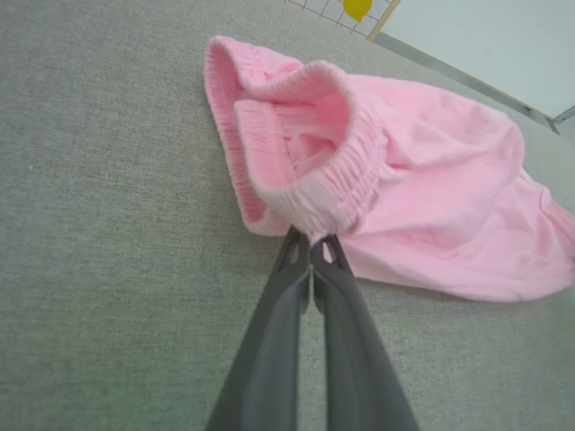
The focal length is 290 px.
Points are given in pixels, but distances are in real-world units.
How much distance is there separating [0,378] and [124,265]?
50 mm

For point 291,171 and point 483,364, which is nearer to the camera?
point 291,171

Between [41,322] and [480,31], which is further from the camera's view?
[480,31]

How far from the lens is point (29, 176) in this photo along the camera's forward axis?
0.119 meters

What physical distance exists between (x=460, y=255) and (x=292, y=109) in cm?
14.4

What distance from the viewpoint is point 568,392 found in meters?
0.200

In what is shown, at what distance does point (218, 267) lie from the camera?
5.30 inches

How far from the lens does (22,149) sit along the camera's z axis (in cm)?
12.1

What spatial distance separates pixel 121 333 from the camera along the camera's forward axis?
11.3cm

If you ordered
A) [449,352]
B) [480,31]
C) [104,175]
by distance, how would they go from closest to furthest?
[104,175] < [449,352] < [480,31]

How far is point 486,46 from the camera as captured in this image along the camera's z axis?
983 mm

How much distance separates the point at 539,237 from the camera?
9.55 inches

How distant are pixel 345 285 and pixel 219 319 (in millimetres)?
72

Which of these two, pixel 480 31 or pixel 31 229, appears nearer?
pixel 31 229

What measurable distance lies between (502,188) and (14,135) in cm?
26.7

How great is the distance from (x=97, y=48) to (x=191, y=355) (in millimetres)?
164

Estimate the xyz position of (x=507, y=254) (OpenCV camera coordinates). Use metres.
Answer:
(0.168, 0.030, 0.216)

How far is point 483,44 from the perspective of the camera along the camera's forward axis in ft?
3.210

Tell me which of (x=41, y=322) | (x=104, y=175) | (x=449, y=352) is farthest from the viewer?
(x=449, y=352)

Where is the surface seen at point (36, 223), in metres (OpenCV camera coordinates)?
(-0.097, 0.003, 0.114)

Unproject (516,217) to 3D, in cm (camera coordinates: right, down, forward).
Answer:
(19.0, 0.2, 23.2)

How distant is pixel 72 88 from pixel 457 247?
0.233m

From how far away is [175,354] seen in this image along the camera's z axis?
0.384 feet
